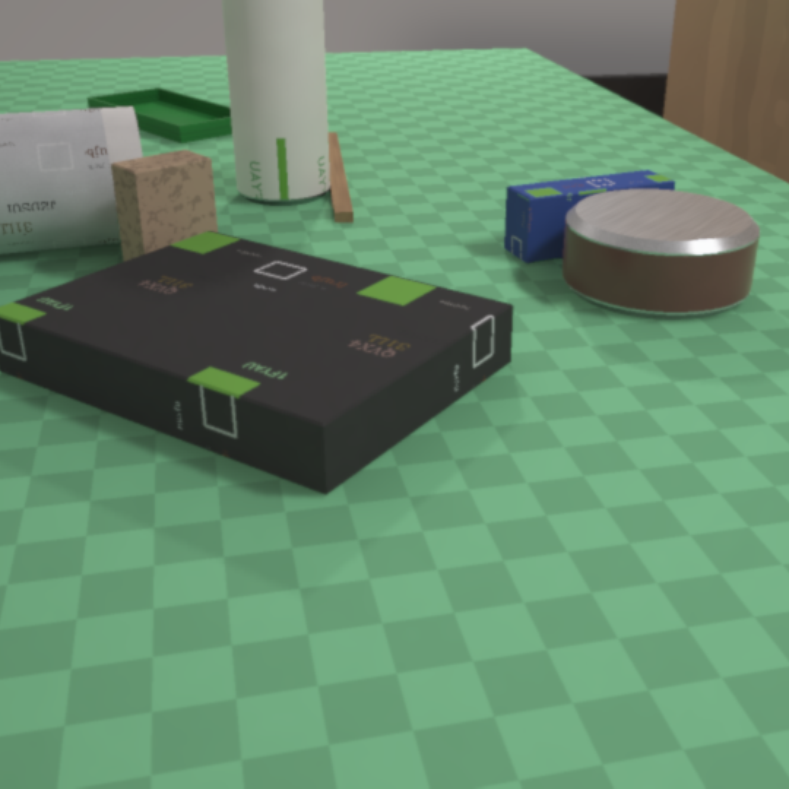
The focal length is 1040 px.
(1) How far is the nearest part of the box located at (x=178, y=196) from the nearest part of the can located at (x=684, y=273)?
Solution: 160 millimeters
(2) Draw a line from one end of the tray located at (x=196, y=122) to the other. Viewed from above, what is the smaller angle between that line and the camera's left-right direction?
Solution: 48 deg
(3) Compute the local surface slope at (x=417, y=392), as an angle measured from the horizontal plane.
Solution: 90 deg
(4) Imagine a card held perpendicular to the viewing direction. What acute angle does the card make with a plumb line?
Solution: 27 deg
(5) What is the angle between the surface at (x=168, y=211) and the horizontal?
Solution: 90 deg
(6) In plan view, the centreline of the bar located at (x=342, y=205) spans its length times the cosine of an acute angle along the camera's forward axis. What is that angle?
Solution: 5 deg
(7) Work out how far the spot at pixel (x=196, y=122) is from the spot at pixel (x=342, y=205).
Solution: 250 millimeters
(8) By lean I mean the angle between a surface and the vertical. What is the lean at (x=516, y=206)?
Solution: 0 deg
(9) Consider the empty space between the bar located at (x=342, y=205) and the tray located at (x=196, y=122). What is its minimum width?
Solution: 60 millimeters
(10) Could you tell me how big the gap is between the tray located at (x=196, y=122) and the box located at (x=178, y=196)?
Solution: 236 millimeters
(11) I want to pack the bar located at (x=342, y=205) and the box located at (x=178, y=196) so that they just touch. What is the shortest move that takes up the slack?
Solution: 84 millimeters
